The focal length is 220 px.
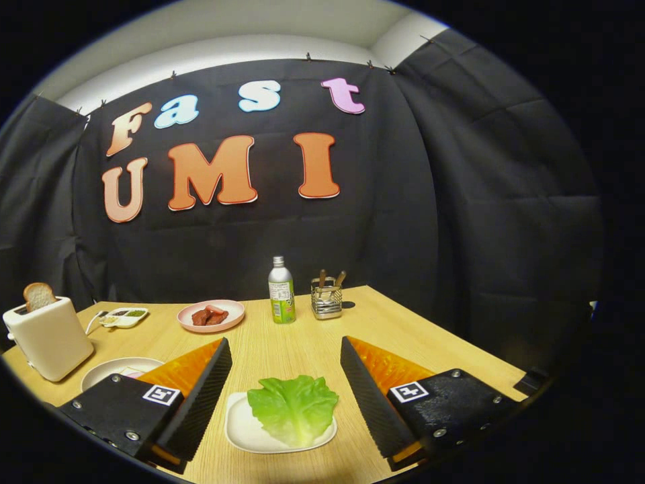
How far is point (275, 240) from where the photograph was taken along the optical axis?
0.822 m

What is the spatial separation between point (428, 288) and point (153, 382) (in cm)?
98.1

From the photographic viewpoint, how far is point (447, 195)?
2.541ft

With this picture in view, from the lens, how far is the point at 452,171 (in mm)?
723

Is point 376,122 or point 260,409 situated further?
point 376,122

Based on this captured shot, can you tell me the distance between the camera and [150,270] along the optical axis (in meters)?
0.740

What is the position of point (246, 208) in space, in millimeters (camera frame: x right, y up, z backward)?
(-280, 149, -785)

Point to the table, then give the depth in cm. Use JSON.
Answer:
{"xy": [428, 343], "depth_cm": 38.7}

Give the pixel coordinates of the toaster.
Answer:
[48, 335]

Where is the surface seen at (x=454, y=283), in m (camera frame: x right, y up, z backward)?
(0.559, -0.184, -0.785)

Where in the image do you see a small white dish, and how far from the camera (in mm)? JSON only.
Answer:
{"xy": [122, 316], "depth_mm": 436}

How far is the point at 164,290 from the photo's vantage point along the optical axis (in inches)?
29.80

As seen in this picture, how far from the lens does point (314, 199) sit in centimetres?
82.7

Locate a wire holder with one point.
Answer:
[326,298]

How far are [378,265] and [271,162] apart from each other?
0.633 metres

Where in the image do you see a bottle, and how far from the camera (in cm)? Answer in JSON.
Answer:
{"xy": [281, 290], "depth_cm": 52.8}

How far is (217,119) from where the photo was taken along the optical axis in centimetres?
71.8

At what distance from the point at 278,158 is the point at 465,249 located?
82.0 centimetres

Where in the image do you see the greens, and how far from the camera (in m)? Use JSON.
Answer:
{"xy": [292, 407], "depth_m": 0.226}

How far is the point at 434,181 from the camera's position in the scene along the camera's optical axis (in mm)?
830

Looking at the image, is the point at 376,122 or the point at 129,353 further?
the point at 376,122

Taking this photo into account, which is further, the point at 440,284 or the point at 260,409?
the point at 440,284

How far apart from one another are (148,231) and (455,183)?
127.6 cm
